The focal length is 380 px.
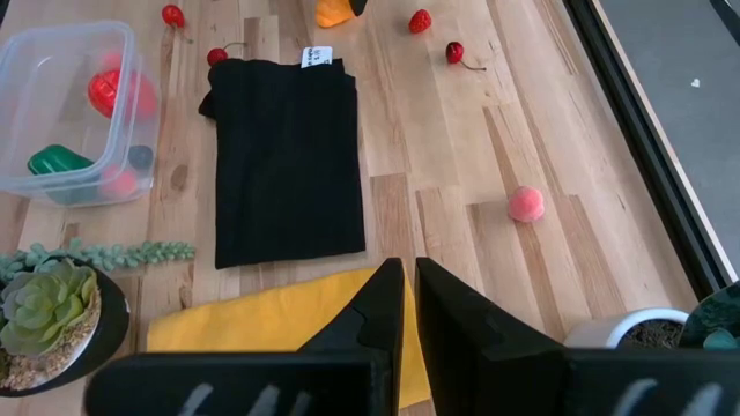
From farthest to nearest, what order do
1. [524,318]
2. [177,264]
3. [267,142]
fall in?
1. [267,142]
2. [177,264]
3. [524,318]

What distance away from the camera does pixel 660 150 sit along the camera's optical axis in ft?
1.216

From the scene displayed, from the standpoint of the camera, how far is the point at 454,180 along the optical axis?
1.253ft

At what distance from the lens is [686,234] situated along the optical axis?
1.111ft

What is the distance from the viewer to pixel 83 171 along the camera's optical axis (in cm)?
29.7

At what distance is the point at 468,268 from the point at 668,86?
1.623 meters

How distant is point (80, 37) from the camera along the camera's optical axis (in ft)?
1.196

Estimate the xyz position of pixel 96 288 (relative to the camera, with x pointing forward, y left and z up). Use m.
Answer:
(0.275, 0.207, -0.058)

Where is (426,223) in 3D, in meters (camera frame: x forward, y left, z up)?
(0.365, -0.048, -0.014)

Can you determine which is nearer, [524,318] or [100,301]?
[100,301]

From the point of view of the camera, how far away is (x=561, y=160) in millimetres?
387

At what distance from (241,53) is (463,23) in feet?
0.901

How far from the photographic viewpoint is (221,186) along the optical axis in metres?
0.371

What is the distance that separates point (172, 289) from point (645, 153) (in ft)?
1.569

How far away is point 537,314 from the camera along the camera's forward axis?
1.088ft

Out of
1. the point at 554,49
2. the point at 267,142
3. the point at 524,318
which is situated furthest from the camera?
the point at 554,49

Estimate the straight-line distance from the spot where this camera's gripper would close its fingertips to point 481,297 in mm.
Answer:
33

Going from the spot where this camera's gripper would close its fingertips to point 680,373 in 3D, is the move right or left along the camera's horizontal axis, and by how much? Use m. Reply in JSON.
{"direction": "right", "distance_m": 0.019}

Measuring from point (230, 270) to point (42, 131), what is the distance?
28.4 centimetres

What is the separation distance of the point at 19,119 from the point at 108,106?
75 millimetres

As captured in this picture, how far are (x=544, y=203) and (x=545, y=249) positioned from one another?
0.151ft

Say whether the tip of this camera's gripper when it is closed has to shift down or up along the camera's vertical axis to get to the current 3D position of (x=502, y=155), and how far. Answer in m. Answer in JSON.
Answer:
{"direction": "up", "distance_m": 0.075}

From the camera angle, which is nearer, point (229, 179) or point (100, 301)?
point (100, 301)

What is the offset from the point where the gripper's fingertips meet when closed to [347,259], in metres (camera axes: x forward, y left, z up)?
(0.243, 0.038, -0.028)

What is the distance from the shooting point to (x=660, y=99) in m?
1.430

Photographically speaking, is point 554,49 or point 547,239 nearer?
point 547,239

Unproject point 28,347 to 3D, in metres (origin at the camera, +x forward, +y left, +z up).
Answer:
(0.240, 0.225, -0.089)
